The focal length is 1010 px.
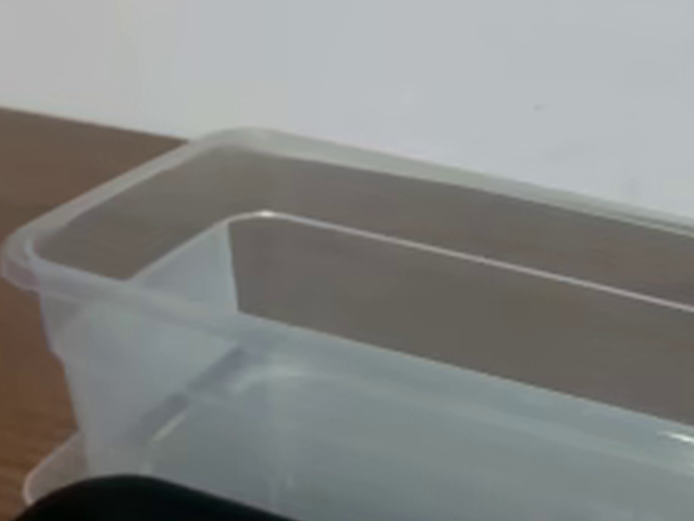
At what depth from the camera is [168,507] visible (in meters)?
0.32

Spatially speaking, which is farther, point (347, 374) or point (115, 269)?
point (115, 269)

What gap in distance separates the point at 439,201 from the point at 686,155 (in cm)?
24.2

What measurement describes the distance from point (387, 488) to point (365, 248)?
0.14 meters

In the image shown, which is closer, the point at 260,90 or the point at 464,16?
the point at 464,16

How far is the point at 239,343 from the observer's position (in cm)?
28.5

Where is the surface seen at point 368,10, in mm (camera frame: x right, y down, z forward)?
(15, -143, 601)

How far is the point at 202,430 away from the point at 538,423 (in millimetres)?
106

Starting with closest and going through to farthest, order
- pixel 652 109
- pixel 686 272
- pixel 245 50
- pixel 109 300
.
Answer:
pixel 109 300 → pixel 686 272 → pixel 652 109 → pixel 245 50

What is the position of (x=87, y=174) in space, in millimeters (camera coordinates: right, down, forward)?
(-144, -49, 637)

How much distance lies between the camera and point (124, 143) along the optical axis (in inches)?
26.85

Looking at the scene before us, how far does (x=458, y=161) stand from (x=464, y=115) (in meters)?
0.03

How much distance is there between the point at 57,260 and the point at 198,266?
0.07 m

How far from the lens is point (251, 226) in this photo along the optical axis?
1.363 ft

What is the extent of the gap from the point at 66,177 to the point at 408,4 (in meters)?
0.22

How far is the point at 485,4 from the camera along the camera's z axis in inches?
22.56

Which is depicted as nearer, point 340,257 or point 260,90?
point 340,257

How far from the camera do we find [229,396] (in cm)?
30.0

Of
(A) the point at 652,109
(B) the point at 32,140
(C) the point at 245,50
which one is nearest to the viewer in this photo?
(A) the point at 652,109

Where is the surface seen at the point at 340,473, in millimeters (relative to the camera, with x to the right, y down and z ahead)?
(-1, 61, 295)

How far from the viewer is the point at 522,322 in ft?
1.29

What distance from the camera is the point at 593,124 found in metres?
0.58

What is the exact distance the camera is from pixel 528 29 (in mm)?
569
